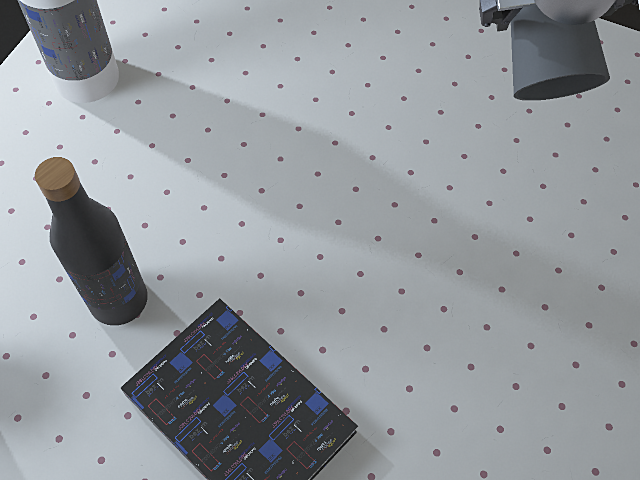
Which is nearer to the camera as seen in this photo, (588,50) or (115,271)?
(588,50)

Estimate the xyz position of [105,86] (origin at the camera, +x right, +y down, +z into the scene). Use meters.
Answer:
(-0.247, -0.177, 0.932)

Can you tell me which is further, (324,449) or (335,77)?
(335,77)

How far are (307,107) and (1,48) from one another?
121.2 centimetres

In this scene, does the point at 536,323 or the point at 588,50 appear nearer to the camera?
the point at 588,50

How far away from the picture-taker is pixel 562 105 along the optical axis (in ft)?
3.096

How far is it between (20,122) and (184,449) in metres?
0.437

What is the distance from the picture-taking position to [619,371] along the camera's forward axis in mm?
790

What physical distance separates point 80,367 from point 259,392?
180mm

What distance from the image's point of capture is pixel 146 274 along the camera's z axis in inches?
32.85

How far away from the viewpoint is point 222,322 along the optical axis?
0.787m

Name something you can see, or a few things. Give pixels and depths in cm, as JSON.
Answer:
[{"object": "bottle", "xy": [91, 246], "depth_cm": 67.7}]

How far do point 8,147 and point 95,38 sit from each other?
0.160 meters

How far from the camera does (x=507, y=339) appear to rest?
804 millimetres

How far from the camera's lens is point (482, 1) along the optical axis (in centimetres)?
60.2

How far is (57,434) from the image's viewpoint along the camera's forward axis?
0.755 m

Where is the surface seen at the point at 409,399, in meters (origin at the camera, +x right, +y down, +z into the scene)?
(0.086, 0.152, 0.774)

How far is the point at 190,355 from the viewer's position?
2.527 feet
